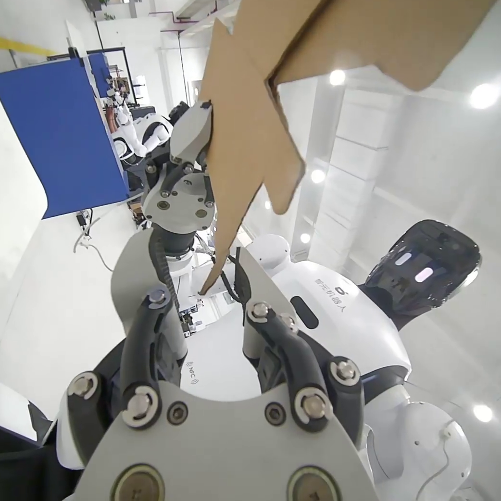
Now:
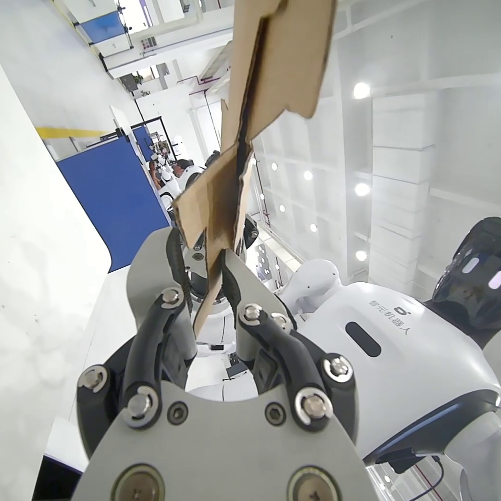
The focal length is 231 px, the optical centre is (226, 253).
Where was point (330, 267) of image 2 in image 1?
[283, 244]
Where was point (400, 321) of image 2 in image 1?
[339, 300]
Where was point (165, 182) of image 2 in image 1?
[121, 125]
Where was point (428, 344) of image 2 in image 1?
[358, 321]
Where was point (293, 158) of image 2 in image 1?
hidden
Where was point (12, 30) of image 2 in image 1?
out of view
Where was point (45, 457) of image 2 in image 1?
out of view
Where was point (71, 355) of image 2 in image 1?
out of view
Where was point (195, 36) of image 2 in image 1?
out of view
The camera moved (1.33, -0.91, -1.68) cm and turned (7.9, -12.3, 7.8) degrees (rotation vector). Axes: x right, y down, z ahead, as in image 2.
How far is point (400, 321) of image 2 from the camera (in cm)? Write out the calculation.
In image 1: (339, 300)
Lens distortion: too large to triangulate
Depth ≈ 35.6 cm
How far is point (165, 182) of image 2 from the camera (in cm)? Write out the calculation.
In image 1: (121, 125)
Lens distortion: small
With the camera's turn undone = (121, 125) rotated by (-7.9, 12.3, -7.8) degrees = (168, 181)
Parallax in x = 168 - 165 = 3 px, too small to triangulate
Depth ≈ 227.7 cm
